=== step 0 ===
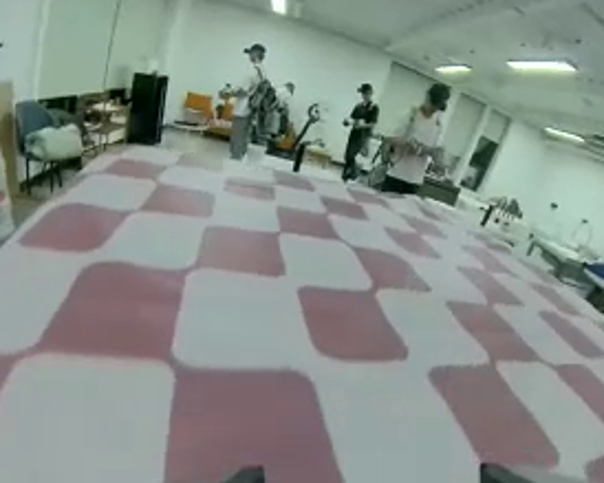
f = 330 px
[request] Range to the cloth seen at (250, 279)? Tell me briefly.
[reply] 25.1 centimeters from the camera.
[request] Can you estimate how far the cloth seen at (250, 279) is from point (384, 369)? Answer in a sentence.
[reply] I'd say 12.0 centimeters.
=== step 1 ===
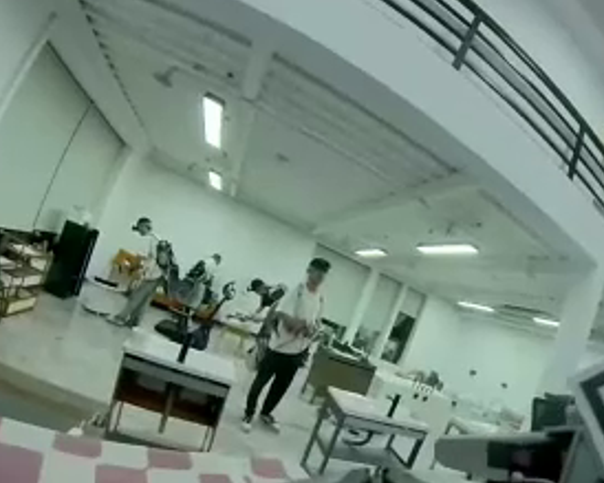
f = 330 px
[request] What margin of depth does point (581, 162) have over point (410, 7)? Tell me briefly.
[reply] Close to 41.4 centimeters.
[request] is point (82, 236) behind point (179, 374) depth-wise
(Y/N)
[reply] Y.
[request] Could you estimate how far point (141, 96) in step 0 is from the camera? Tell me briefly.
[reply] Around 469.0 centimeters.
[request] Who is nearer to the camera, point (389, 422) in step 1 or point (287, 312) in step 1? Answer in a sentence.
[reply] It's point (389, 422) in step 1.
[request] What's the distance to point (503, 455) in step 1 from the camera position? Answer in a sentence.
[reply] The depth is 15.8 centimeters.
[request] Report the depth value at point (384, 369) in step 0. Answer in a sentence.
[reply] I'd say 18.4 centimeters.
